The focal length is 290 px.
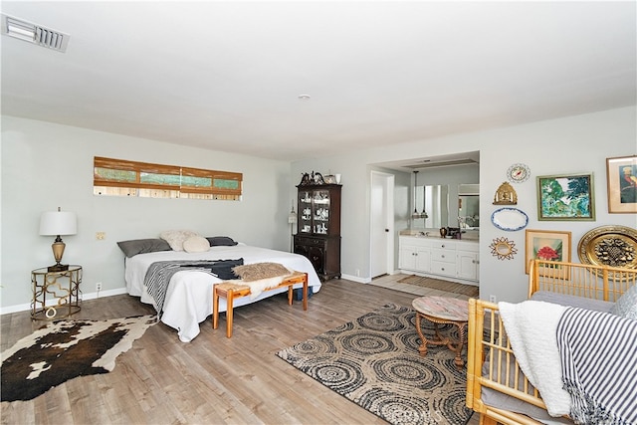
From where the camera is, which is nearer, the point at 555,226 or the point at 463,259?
the point at 555,226

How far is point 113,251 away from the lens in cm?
438

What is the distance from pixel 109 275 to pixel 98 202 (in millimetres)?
1093

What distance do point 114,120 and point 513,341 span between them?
14.8 feet

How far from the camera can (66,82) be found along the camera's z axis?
254 centimetres

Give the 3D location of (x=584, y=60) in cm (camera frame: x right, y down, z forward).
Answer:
(193, -110, 210)

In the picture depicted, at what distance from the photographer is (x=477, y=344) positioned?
1.52 m

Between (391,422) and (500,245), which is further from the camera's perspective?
(500,245)

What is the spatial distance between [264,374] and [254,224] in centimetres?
401

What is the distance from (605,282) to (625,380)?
203cm

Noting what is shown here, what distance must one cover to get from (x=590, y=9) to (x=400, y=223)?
4913 mm

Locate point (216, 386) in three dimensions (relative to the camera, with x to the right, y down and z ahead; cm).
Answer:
(-76, 129, 216)

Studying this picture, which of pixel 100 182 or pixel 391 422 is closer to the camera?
pixel 391 422

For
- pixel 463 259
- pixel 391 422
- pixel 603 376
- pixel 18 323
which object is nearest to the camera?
pixel 603 376

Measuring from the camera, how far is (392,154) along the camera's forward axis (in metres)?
4.93

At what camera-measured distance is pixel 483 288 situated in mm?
3955

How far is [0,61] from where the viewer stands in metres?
2.17

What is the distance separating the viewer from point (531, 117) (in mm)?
3371

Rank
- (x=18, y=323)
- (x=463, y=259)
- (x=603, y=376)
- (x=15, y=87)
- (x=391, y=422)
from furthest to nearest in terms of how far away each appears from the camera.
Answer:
1. (x=463, y=259)
2. (x=18, y=323)
3. (x=15, y=87)
4. (x=391, y=422)
5. (x=603, y=376)

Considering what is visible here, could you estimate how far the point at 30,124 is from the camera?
146 inches

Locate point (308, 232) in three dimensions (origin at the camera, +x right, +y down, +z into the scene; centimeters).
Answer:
(-21, 40, 588)

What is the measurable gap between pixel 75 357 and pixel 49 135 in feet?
9.88

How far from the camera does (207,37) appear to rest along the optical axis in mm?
1852
